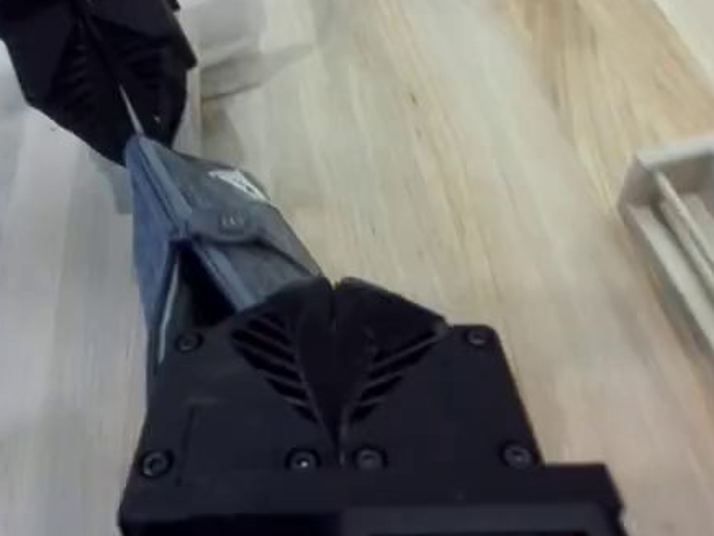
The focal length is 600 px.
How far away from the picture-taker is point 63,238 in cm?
37.5

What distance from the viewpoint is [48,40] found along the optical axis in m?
0.302

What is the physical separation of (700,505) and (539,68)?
0.266m

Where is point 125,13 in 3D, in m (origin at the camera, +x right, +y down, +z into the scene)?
(-0.120, -0.132, 0.301)

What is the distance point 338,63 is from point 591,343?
0.254m

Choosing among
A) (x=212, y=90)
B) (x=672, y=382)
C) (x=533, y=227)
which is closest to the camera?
(x=672, y=382)

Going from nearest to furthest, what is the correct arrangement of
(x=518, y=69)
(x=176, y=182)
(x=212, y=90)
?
(x=176, y=182), (x=518, y=69), (x=212, y=90)

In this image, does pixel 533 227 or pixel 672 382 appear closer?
pixel 672 382

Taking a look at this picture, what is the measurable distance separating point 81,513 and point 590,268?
0.281m

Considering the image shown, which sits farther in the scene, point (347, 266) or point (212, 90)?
point (212, 90)

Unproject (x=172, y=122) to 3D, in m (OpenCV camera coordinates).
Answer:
(-0.099, -0.078, 0.314)

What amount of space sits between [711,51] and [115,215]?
1.274 feet

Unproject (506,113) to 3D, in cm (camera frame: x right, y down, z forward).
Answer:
(9.3, -9.6, 37.5)

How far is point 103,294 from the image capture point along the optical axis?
13.71 inches

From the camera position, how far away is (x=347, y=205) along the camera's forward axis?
35.6 centimetres

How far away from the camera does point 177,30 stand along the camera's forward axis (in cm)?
30.6

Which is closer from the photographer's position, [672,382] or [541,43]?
[672,382]

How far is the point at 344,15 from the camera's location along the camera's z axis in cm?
44.5

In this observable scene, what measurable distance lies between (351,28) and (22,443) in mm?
343

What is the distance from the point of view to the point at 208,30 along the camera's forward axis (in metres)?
0.459

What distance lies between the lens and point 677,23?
0.394 meters

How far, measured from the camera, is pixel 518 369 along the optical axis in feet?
0.964

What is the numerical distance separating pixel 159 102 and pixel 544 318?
0.226 metres
